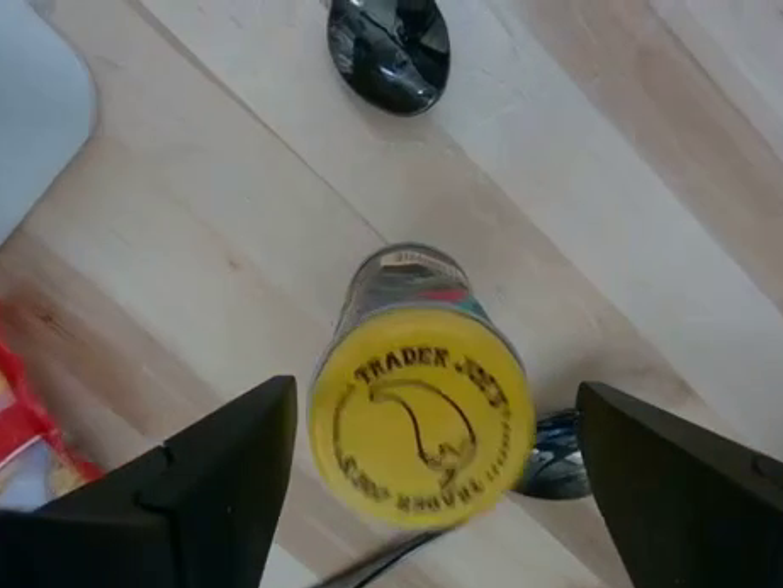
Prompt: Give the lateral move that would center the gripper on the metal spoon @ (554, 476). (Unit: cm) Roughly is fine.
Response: 6 centimetres to the right.

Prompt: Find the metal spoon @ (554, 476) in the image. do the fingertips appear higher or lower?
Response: Higher.

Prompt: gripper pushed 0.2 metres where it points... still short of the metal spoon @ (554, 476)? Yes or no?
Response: No.

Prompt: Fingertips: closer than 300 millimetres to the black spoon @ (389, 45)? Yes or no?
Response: Yes.

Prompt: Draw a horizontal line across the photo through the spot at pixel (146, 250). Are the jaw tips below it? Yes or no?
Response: Yes.

